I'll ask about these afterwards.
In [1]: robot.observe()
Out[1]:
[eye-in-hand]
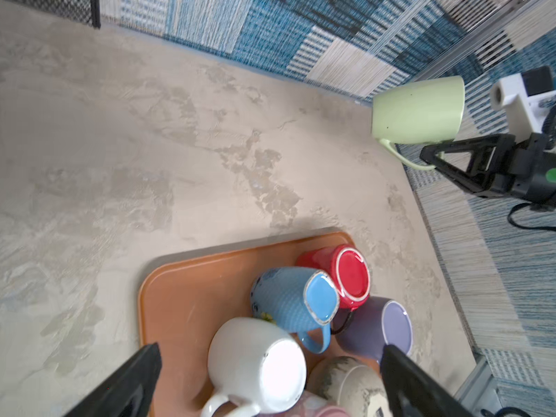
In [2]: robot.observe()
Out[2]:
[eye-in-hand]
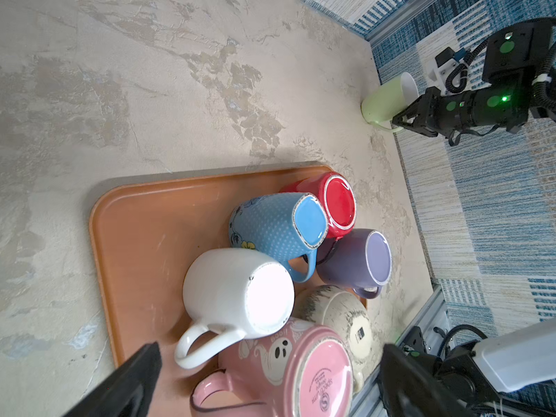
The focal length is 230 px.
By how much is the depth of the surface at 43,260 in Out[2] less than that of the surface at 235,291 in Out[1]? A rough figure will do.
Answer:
0.14 m
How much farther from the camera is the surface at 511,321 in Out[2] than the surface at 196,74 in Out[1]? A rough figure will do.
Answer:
0.21 m
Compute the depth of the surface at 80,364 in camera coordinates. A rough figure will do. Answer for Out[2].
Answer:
0.19 m
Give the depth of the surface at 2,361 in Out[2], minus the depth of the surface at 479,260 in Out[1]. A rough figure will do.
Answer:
-0.47 m
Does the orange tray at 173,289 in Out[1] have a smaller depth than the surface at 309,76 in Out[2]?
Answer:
yes
